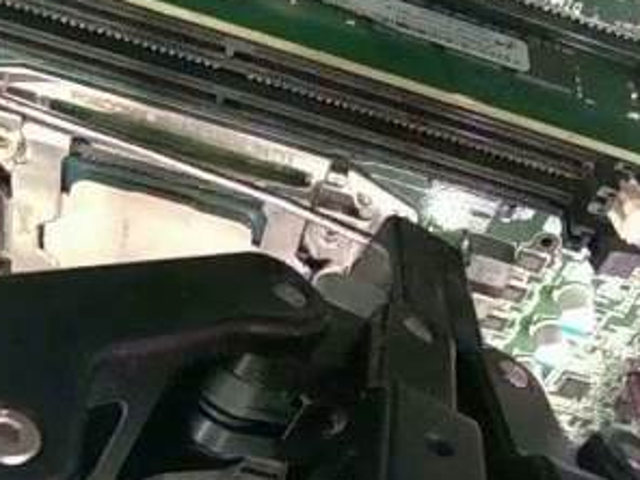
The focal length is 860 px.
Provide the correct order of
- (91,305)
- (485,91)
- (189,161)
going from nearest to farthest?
(91,305)
(485,91)
(189,161)

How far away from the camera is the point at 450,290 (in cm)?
14.3

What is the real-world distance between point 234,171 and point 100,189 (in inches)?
1.10

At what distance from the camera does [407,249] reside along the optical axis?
0.487ft

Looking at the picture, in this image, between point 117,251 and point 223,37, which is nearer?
point 223,37

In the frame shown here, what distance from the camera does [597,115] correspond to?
0.133m

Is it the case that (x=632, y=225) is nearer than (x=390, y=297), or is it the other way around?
(x=390, y=297)

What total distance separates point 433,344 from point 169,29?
0.078 metres

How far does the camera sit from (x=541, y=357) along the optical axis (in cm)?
19.7

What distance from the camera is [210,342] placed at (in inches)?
3.89

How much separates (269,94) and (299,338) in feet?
0.231

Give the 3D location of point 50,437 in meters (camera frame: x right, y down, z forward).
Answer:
(-0.023, 0.017, 0.073)

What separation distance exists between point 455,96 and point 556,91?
19 mm

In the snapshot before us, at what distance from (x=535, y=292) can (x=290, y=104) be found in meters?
0.072

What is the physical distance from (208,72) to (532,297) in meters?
0.088

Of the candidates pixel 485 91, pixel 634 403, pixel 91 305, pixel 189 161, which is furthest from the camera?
pixel 634 403

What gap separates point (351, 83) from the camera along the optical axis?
0.160 meters

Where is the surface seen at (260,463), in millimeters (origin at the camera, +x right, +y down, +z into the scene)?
(-8, 28, 107)

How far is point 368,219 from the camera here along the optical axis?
183mm

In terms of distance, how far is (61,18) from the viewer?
164 millimetres

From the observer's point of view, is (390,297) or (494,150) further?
(494,150)

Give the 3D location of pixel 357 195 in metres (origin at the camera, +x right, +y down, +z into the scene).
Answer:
(0.008, -0.009, 0.181)

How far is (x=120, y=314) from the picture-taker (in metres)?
0.093
